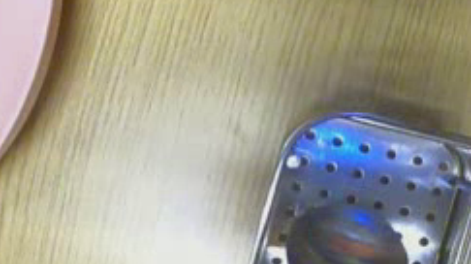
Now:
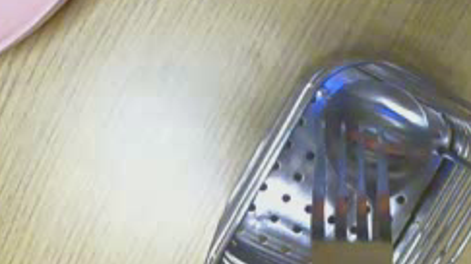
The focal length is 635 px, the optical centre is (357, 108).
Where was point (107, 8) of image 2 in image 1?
[74, 112]
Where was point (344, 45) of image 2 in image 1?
[323, 96]
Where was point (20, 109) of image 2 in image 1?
[19, 229]
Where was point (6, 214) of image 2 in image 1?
out of view
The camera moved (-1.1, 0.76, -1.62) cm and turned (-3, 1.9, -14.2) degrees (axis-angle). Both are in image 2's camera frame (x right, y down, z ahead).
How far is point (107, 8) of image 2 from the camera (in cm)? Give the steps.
Match in image 1: (74, 112)
Lens distortion: too large to triangulate
Depth by eye: about 24.2 cm
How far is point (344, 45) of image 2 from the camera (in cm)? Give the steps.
Match in image 1: (323, 96)
Lens distortion: too large to triangulate
Depth by eye: about 25.5 cm
